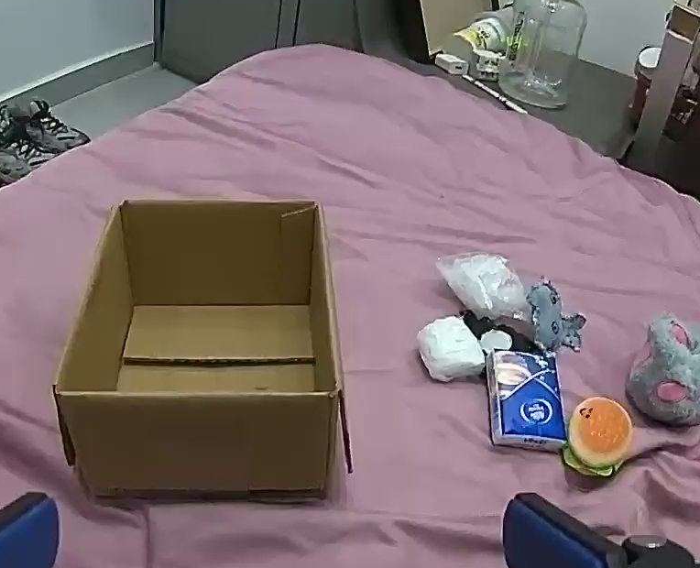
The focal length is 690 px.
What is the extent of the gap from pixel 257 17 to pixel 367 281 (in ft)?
4.39

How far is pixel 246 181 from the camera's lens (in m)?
0.68

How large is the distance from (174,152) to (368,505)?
455mm

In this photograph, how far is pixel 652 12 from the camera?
116.5cm

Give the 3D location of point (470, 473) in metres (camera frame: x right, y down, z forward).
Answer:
(0.082, 0.125, 0.443)

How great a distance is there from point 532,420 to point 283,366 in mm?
185

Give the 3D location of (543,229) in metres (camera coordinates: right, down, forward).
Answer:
(0.201, -0.058, 0.690)

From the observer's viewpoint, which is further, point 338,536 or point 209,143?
point 209,143

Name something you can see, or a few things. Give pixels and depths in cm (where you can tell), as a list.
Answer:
- pink bedsheet [291, 157]: 72.7 cm
- burger plush [598, 436]: 45.2 cm
- grey furry plush [678, 367]: 48.5 cm
- open empty cardboard box [204, 358]: 49.4 cm
- large clear jug [548, 38]
- blue tissue pack [525, 399]: 46.8 cm

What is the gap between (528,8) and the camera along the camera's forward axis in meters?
0.98

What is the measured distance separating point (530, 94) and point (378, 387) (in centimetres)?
70.7

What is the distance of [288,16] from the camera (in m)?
1.64

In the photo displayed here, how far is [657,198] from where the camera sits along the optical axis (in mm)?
768

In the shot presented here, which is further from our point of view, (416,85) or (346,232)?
(416,85)

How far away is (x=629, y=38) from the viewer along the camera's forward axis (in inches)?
47.91

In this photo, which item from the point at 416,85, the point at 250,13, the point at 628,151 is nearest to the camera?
the point at 416,85

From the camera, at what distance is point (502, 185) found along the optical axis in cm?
75.2

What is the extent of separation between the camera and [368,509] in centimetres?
40.9
